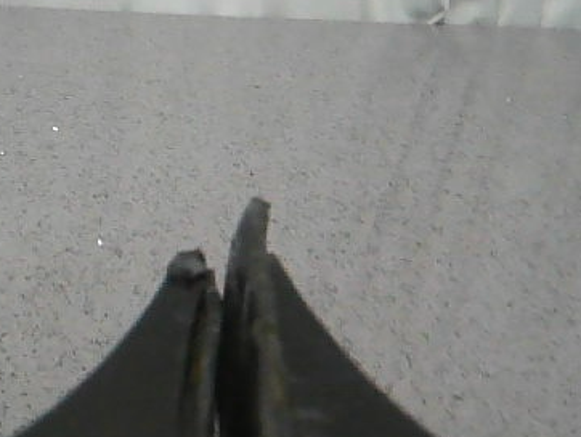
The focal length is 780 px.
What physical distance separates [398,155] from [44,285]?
0.923ft

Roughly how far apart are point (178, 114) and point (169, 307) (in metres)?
0.521

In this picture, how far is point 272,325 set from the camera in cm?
9.2

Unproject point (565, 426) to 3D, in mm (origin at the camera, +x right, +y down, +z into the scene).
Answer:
(121, 91, 374)

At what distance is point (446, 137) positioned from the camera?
2.017 ft

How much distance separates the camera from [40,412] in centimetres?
34.5

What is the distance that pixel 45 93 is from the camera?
2.019 feet

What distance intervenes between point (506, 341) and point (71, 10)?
0.572 metres

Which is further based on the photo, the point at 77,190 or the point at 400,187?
the point at 400,187

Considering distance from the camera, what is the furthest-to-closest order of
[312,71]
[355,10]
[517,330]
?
1. [355,10]
2. [312,71]
3. [517,330]

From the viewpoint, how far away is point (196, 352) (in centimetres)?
9.2

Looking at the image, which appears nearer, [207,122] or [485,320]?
[485,320]

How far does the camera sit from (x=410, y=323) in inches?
16.56

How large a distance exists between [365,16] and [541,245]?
42.2 centimetres

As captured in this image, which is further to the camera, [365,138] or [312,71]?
[312,71]

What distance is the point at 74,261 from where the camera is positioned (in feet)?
1.432

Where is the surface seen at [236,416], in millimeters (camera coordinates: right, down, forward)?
(-6, 23, 94)

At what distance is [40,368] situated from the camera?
36.6cm

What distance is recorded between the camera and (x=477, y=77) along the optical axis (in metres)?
0.728

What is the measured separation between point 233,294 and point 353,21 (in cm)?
76.3

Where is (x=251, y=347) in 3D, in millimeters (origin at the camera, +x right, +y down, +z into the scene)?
(-5, 15, 92)

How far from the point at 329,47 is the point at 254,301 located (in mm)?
691

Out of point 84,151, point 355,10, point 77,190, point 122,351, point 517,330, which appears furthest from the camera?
point 355,10
